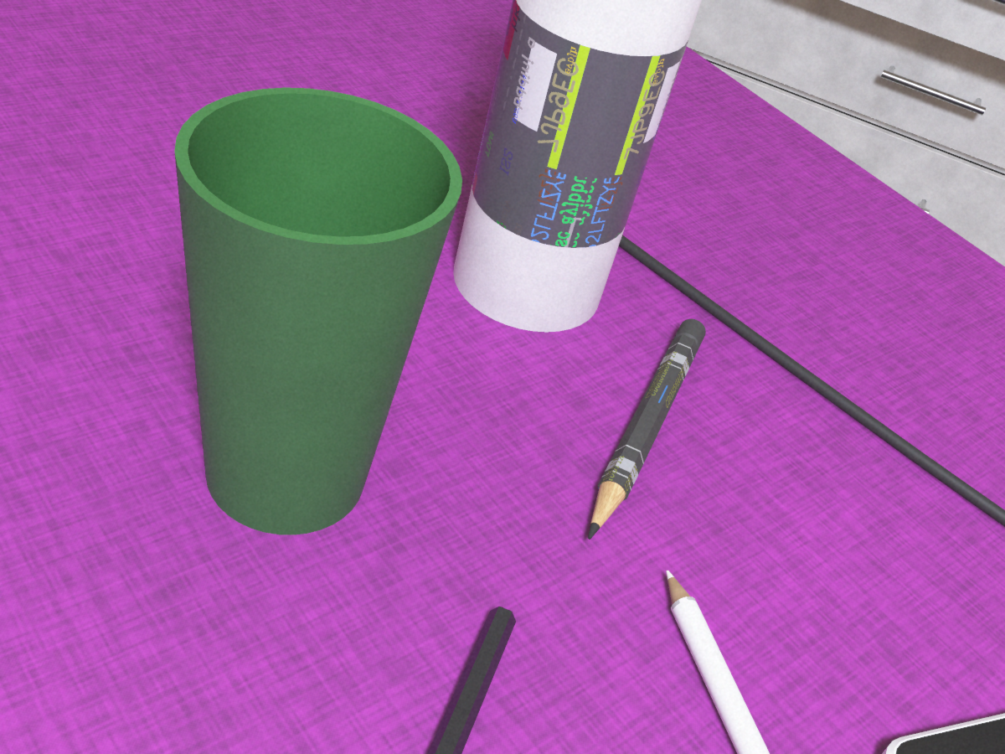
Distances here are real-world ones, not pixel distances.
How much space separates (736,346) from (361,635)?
0.681 feet

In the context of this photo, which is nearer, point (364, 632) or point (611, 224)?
point (364, 632)

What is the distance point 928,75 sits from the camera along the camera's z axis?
4.980ft

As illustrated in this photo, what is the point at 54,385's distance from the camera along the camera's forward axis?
351 millimetres

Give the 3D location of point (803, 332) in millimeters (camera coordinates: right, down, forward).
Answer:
(125, -19, 459)

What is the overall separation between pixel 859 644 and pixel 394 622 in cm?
14.4

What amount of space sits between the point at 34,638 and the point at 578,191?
219 mm

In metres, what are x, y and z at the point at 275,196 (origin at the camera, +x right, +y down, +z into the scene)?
(-0.063, -0.050, 0.307)

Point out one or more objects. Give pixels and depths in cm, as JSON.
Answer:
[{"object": "cup", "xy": [304, 298], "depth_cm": 25.7}]

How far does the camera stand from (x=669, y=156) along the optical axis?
54.8 cm

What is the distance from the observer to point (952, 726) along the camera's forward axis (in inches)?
12.45

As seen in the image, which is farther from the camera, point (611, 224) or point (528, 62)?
point (611, 224)

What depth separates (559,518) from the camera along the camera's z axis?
35.4cm

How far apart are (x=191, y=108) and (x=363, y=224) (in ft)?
0.706

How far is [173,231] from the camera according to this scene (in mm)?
422

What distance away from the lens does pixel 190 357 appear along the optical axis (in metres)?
0.373

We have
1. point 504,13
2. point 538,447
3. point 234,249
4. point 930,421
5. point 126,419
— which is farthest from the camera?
point 504,13

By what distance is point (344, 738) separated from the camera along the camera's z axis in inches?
11.13
